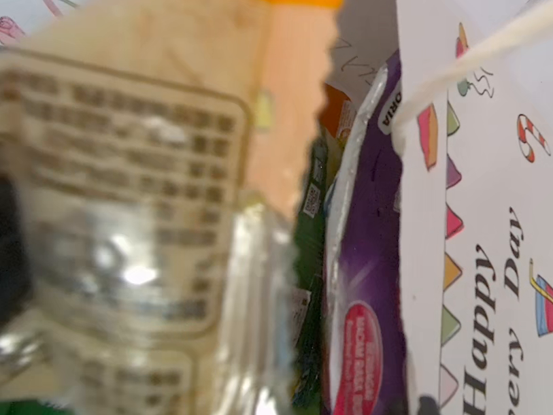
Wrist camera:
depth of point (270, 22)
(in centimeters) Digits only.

6.3

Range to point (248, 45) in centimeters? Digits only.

6.4

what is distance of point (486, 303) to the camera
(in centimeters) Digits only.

12.0

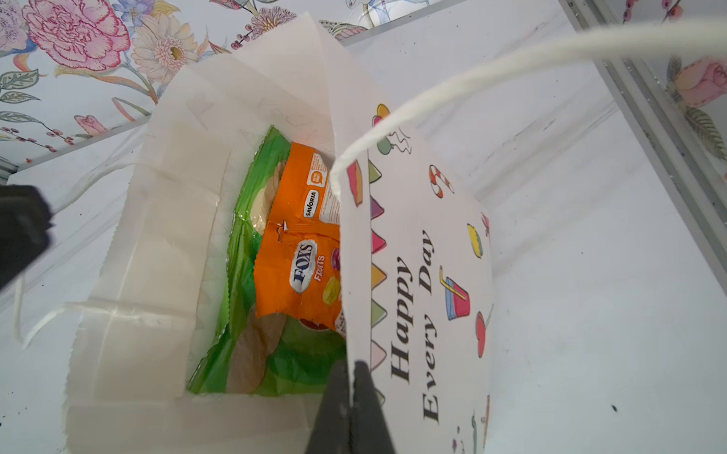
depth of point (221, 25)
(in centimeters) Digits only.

48.1

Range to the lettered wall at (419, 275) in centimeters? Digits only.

14.4

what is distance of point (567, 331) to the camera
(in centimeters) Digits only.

31.4

